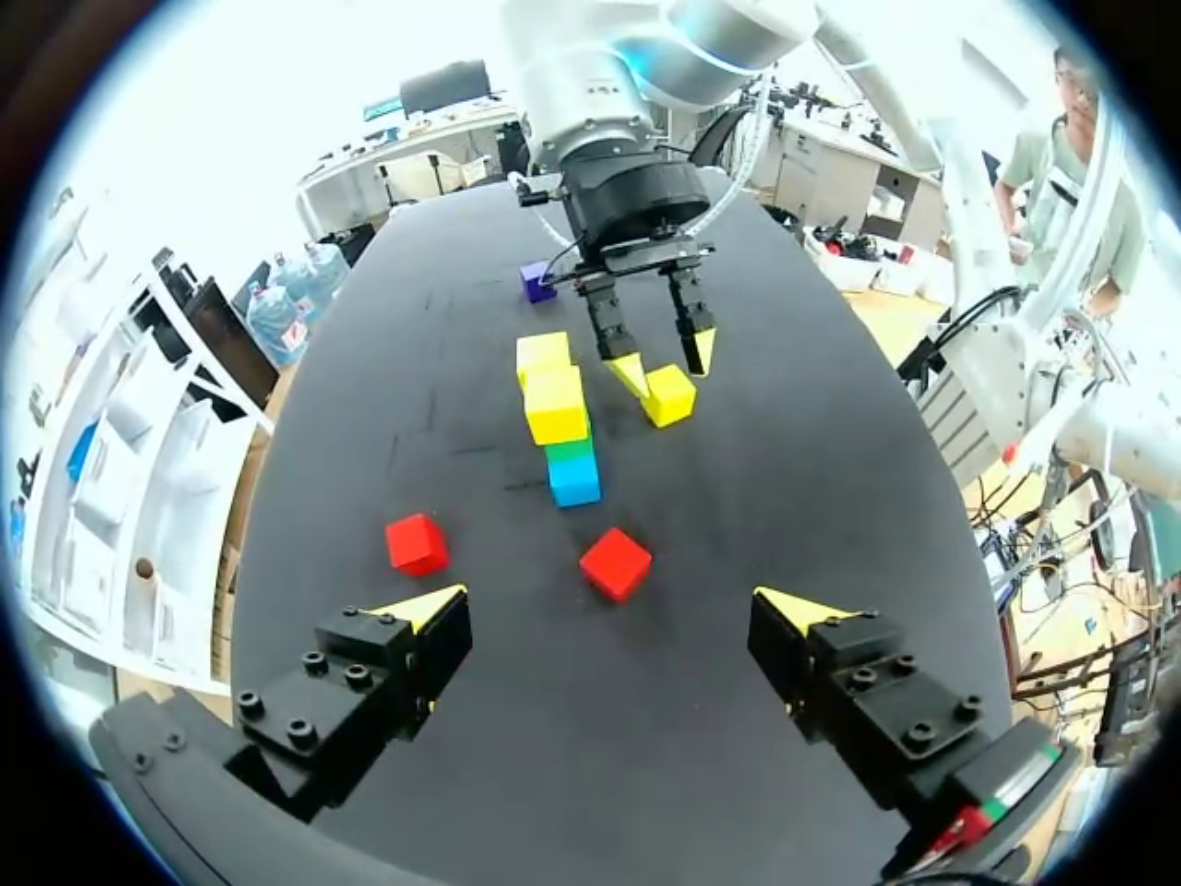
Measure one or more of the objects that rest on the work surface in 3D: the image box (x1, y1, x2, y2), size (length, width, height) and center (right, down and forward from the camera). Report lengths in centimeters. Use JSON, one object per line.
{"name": "red cube", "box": [386, 513, 448, 578], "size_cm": [3.5, 3.4, 2.9], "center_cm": [-11.6, 7.0, 23.8]}
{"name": "blue cube", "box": [548, 450, 602, 508], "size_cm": [3.0, 2.0, 3.4], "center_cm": [-0.9, 2.7, 25.5]}

